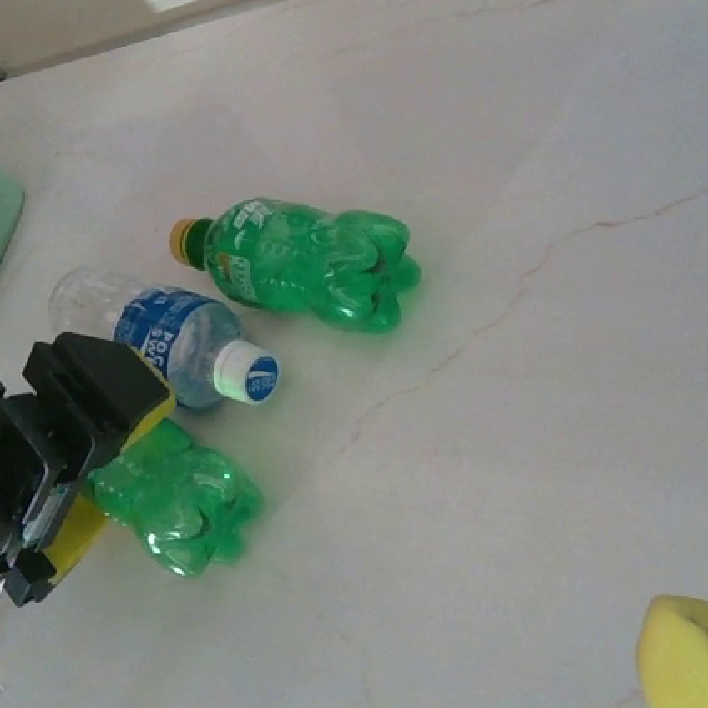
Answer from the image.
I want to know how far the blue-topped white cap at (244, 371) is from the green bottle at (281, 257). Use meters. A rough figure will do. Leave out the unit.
0.06

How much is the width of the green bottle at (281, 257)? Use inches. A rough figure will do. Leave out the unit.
2

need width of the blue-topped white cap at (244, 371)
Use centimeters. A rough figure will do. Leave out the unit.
3

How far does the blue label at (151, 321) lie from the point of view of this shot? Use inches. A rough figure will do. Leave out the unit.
14

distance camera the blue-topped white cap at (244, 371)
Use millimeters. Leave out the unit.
333

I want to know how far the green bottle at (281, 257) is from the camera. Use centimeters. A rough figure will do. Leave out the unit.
34

